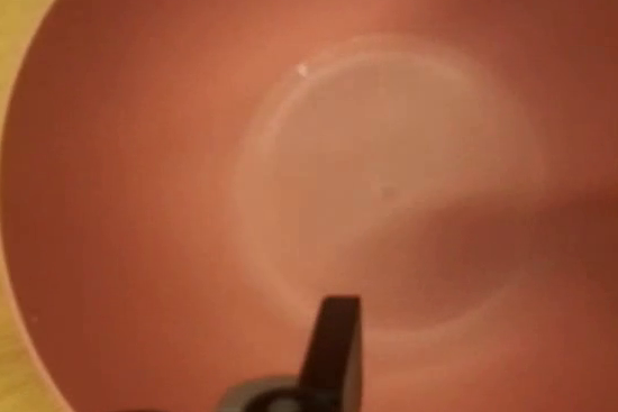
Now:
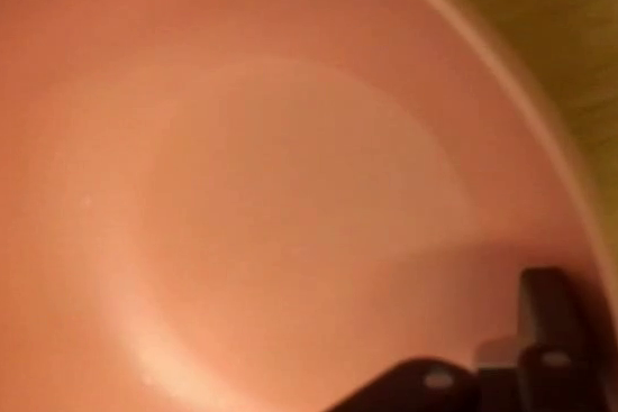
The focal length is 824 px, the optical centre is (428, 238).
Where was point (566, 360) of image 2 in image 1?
on the gripper
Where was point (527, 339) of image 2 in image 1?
on the gripper
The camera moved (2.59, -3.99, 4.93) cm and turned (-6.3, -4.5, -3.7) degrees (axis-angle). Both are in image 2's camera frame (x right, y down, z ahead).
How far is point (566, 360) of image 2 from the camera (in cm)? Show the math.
In image 1: it moves with the camera, so can't triangulate
Depth ≈ 12.7 cm
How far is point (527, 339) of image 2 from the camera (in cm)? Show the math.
In image 1: it moves with the camera, so can't triangulate
Depth ≈ 14.2 cm
